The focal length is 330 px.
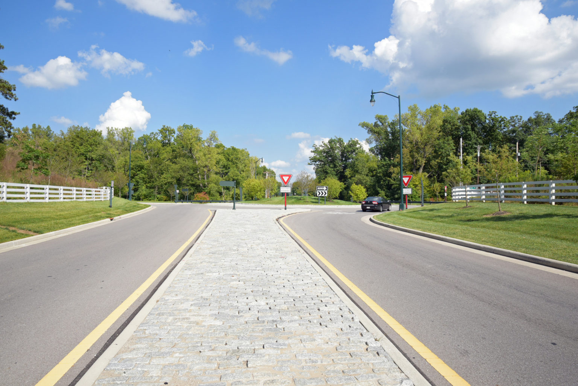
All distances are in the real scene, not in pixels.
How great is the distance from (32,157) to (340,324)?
3708 centimetres

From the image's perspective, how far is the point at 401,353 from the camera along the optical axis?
3.28 meters

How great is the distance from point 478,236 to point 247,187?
67.8 m

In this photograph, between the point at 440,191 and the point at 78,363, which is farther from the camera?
the point at 440,191

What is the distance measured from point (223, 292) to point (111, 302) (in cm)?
164

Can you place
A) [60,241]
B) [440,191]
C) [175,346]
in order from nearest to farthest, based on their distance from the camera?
1. [175,346]
2. [60,241]
3. [440,191]

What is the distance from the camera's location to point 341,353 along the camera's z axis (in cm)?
324

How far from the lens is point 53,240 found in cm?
1135

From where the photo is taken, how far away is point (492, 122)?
66875 mm

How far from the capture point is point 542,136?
5906 cm

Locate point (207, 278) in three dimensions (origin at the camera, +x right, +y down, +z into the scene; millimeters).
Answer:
(-1519, 1600, 6082)

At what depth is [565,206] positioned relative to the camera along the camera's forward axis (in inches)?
655

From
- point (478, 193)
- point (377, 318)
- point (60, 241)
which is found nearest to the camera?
point (377, 318)

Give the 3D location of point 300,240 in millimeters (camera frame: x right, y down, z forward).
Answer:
(389, 1647, 11422)

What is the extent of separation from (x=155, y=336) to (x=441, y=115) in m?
70.5

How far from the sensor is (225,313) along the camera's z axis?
435 centimetres

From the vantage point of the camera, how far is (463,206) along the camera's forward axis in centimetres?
2111

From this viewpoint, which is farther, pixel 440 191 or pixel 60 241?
pixel 440 191

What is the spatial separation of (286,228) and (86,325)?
11.1 metres

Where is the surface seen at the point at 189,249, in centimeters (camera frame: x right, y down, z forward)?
(-287, 161, 939)

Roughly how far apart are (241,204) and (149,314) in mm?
41242

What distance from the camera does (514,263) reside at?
767 centimetres

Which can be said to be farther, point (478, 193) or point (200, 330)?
point (478, 193)
